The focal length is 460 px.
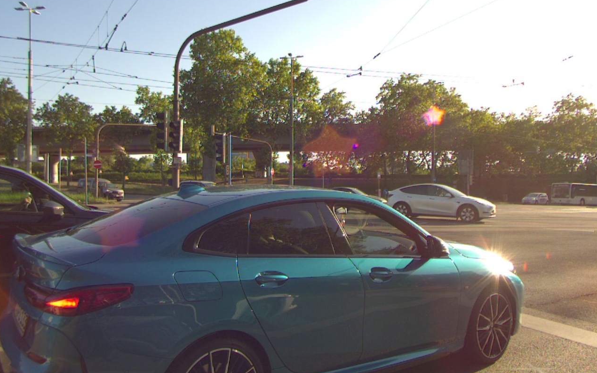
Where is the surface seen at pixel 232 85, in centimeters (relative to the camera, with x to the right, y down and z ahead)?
(-666, -963, 4562)

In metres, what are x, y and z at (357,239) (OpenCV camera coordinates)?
(0.52, 0.46, 4.24)

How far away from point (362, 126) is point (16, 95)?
181 ft

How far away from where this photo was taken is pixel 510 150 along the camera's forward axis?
7994 centimetres

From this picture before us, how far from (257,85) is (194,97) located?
6724 mm

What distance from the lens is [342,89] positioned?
258 feet

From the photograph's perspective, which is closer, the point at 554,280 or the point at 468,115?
the point at 554,280

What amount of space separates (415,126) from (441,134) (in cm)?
378

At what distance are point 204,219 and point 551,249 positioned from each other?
1056 cm

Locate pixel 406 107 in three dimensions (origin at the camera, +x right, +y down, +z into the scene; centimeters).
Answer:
(1508, -1067, 6753)

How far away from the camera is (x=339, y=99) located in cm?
7612

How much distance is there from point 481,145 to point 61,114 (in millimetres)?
62830

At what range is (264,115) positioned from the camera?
55.1 meters

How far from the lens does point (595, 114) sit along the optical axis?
85.2 metres

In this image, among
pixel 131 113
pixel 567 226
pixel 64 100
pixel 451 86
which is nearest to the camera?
pixel 567 226

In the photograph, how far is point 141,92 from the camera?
5180 cm

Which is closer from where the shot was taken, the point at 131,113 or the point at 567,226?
the point at 567,226

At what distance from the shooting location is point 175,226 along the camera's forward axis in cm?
255

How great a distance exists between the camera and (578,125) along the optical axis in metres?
83.1

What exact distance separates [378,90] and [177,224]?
7636 centimetres

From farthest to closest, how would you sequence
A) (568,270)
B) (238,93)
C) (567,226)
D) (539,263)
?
(238,93), (567,226), (539,263), (568,270)

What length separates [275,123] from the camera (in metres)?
55.9

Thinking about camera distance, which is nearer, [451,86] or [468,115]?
[468,115]
